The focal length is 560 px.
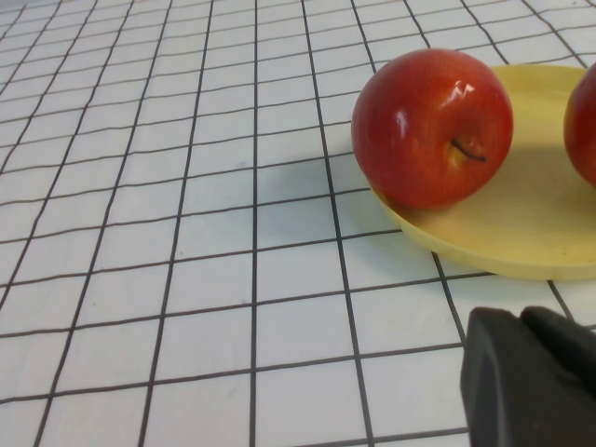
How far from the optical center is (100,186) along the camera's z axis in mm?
391

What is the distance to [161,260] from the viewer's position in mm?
326

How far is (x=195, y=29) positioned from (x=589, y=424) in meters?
0.571

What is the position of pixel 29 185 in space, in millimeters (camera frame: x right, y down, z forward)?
(-188, -36, 405)

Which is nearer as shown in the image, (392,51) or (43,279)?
(43,279)

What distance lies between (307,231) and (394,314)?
78 millimetres

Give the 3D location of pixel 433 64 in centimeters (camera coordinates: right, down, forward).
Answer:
(6.6, -8.2, 27.1)

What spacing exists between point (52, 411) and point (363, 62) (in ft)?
1.140

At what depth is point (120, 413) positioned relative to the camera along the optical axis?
255 millimetres

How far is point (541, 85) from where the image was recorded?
380 millimetres

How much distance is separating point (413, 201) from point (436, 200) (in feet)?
0.039

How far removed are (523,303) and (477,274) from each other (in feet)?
0.086

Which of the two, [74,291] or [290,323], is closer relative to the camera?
[290,323]

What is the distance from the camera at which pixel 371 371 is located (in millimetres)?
251

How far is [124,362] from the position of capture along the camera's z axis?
0.275m

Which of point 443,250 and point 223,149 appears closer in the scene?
point 443,250

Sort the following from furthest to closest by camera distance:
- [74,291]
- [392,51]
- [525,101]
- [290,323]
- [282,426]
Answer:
1. [392,51]
2. [525,101]
3. [74,291]
4. [290,323]
5. [282,426]

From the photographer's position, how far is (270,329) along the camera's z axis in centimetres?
27.7

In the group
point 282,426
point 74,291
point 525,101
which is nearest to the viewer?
point 282,426

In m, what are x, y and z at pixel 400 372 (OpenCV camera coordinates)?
(0.046, 0.060, 0.249)

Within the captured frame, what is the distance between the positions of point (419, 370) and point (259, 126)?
0.773 ft

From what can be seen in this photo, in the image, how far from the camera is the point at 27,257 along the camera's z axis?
0.346 metres

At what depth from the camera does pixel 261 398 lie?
0.250m
